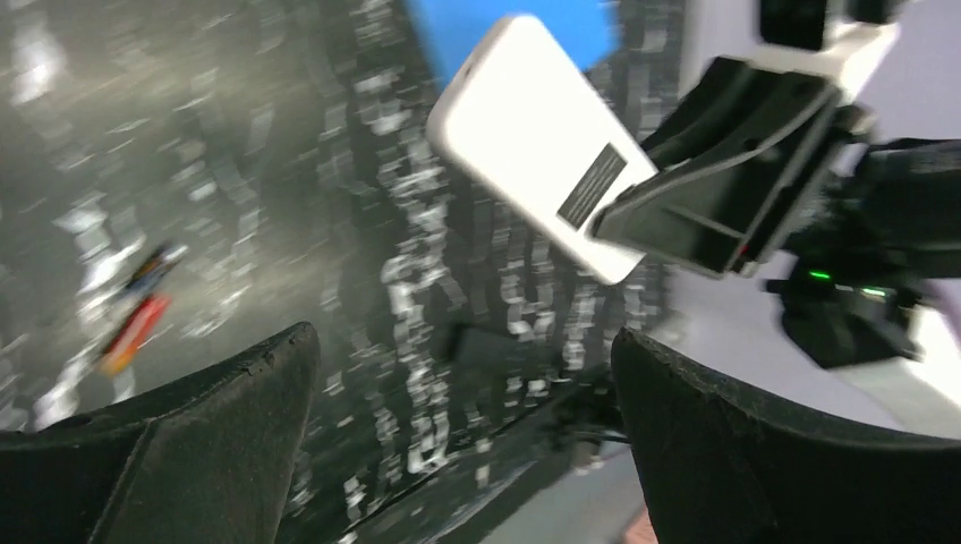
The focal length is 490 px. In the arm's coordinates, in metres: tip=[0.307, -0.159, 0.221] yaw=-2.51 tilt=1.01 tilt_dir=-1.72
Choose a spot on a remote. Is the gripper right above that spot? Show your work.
Remote: pixel (533, 136)
Going straight down, the gripper lands at: (206, 252)
Offset right in the picture ≈ 0.051 m
Offset up in the picture ≈ 0.060 m
Picture right, in the arm's axes = (cos(yaw), sin(yaw)) = (cos(-2.51), sin(-2.51)) = (-0.807, -0.590)
Picture up, in the arm's axes = (-sin(yaw), cos(yaw)) = (0.590, -0.807)
Move = offset right × picture right + offset up × picture up = 0.051 × (-0.807, -0.590) + 0.060 × (0.590, -0.807) = (-0.006, -0.079) m
New position = tip + move = (0.307, -0.159) + (-0.006, -0.079) = (0.301, -0.238) m
Length of the move = √((-0.006)² + (-0.079)²) = 0.079 m
Lined up (within 0.02 m)? 0.079 ≥ 0.02, so no
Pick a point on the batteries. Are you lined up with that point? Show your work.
Batteries: pixel (139, 316)
Going straight down, the gripper lands at: (206, 252)
Offset right in the picture ≈ -0.038 m
Offset up in the picture ≈ -0.029 m
Picture right, in the arm's axes = (cos(yaw), sin(yaw)) = (cos(-2.51), sin(-2.51)) = (-0.807, -0.590)
Picture up, in the arm's axes = (-sin(yaw), cos(yaw)) = (0.590, -0.807)
Move = offset right × picture right + offset up × picture up = -0.038 × (-0.807, -0.590) + (-0.029) × (0.590, -0.807) = (0.014, 0.046) m
New position = tip + move = (0.307, -0.159) + (0.014, 0.046) = (0.321, -0.113) m
Length of the move = √(0.014² + 0.046²) = 0.048 m
Lined up (within 0.02 m)? 0.048 ≥ 0.02, so no
